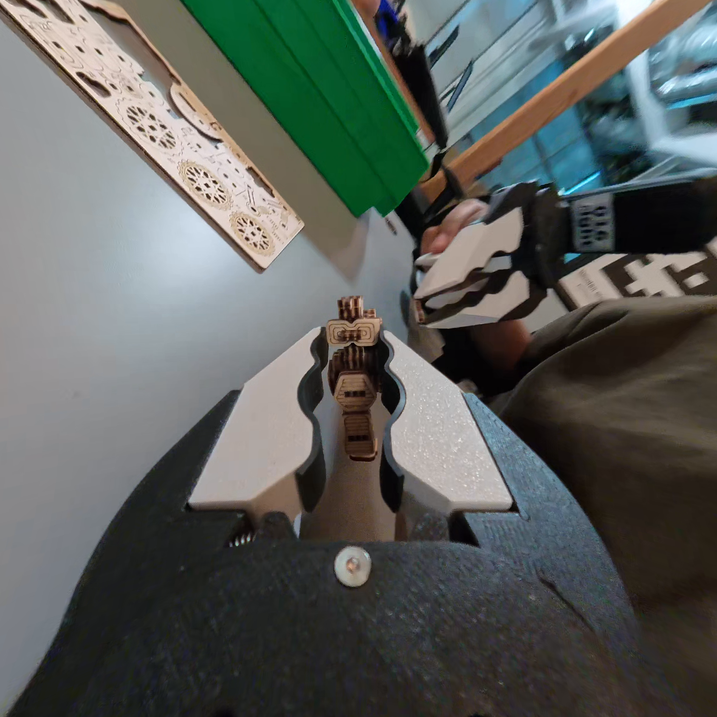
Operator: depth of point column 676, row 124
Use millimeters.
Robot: Around 2996 mm.
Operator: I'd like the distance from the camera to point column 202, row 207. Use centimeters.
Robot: Around 17.7 cm.
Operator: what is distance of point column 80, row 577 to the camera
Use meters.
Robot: Around 0.085 m.
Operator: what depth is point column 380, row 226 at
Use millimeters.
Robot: Around 449 mm.
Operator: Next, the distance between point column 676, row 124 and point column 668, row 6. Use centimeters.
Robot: Around 187.2 cm.
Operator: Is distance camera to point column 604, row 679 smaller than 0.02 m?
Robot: No.
